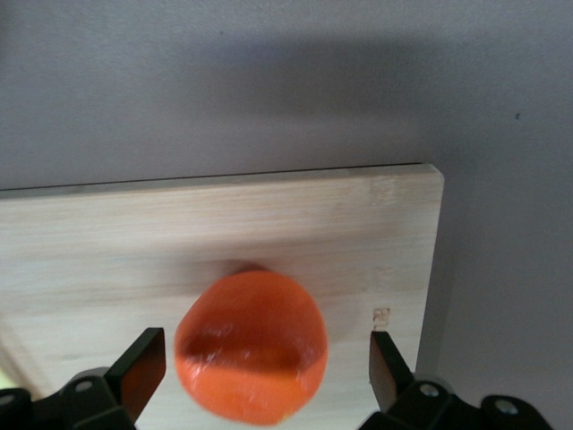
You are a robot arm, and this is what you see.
Prompt: Of the two, the orange at (252, 347) and the spot at pixel (536, 102), which is closest to the camera? Tell me briefly.
Response: The nearer one is the orange at (252, 347).

Prompt: camera to the spot at pixel (459, 219) longer than camera to the spot at pixel (47, 58)?
Response: yes

Prompt: camera to the spot at pixel (178, 258) distance pls
Tell me briefly.
Response: It's roughly 7.4 inches from the lens.

Prompt: Estimate the extra distance from the camera to the spot at pixel (88, 357) compared with the spot at pixel (209, 126). Tell me briefly.
Response: Estimated 1.8 inches.

Prompt: Find out if the spot at pixel (349, 229) is farther than 5 inches from the camera
Response: yes

